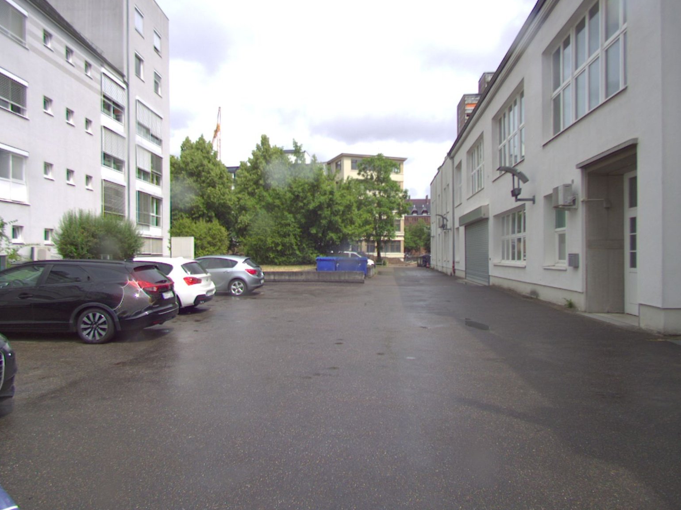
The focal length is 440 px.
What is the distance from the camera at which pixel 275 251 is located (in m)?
29.5

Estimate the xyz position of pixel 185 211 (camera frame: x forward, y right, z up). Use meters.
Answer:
(43.17, -15.44, 4.23)

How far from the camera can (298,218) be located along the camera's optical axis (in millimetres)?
29889

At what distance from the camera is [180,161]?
170 ft

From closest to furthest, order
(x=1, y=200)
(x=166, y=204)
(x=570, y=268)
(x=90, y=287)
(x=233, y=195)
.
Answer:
(x=90, y=287), (x=570, y=268), (x=1, y=200), (x=166, y=204), (x=233, y=195)

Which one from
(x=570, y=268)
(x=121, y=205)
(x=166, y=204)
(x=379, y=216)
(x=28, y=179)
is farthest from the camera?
(x=379, y=216)

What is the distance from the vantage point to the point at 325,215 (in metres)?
29.3

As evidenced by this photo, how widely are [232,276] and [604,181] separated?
461 inches

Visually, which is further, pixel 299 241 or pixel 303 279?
pixel 299 241

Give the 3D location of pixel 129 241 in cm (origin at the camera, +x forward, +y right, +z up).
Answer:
(1830, -891, 54)

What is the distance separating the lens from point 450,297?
52.4 ft

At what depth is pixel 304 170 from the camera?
3023cm

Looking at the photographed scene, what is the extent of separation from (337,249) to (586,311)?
2292 centimetres

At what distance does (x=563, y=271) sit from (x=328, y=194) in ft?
63.1

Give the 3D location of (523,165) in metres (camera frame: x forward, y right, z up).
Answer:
(15.58, 6.35, 3.00)

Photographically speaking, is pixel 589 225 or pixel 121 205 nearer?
pixel 589 225

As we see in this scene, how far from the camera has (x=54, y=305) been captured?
292 inches

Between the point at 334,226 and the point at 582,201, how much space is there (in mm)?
20658

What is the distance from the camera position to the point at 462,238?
94.8 ft

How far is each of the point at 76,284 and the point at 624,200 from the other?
11.8 m

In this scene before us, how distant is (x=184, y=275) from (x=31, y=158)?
1376cm

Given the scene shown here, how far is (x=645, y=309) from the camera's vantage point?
8478 millimetres

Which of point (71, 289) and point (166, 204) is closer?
point (71, 289)
